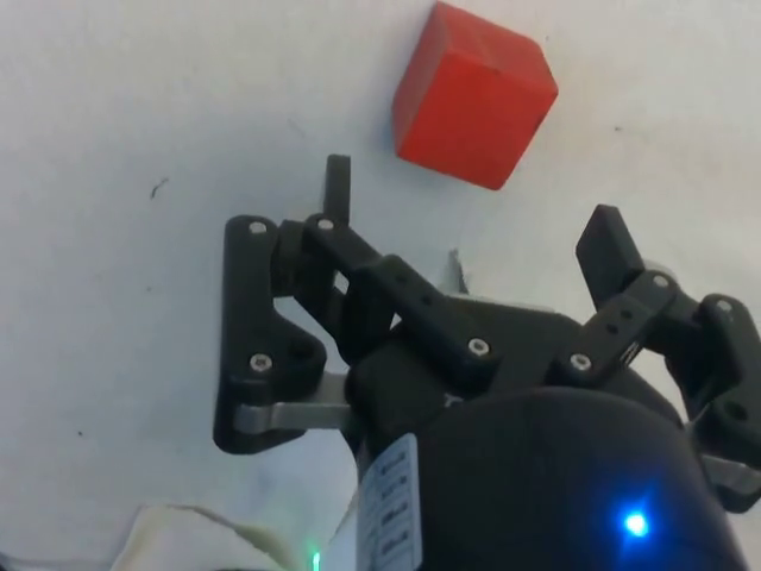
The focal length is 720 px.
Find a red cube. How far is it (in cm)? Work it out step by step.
Pixel: (475, 95)
Edge pixels: (443, 173), (504, 28)
Size in pixels = sqrt((504 - 443)^2 + (173 - 28)^2) = 157 px
True size ≈ 6.6 cm
Distance = focal length * true size / size in pixels = 720 * 6.6 / 157 = 30.3 cm
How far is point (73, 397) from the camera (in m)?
0.463
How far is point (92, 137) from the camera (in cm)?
34.4
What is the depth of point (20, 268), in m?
0.394
